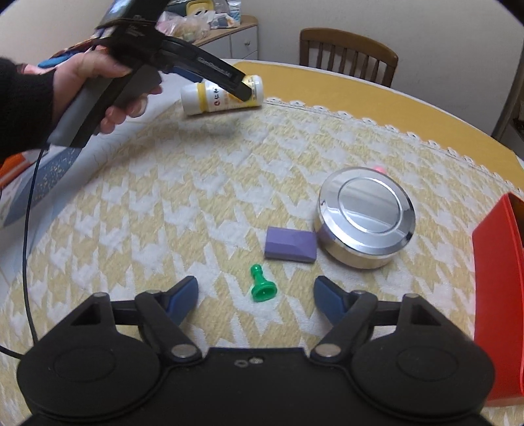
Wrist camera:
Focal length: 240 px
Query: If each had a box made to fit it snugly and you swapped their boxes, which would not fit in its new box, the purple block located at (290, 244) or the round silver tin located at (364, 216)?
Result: the round silver tin
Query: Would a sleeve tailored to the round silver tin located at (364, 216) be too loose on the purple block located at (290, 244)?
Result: yes
